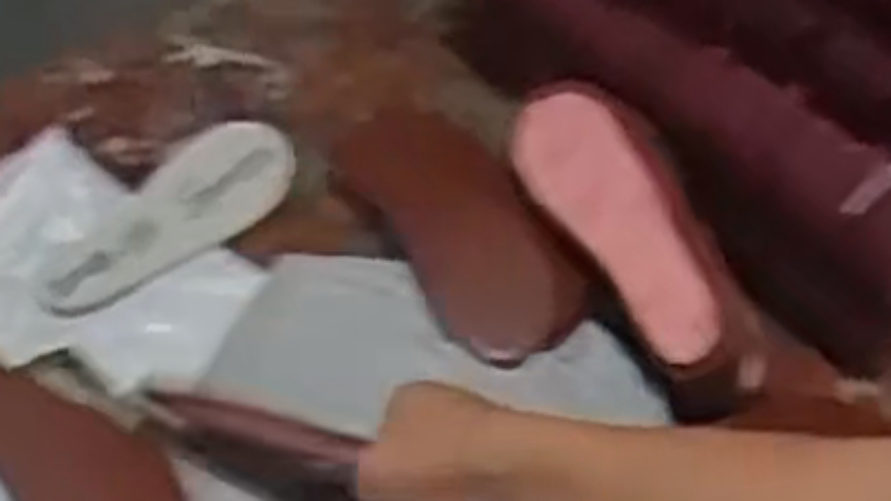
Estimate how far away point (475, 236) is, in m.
1.030
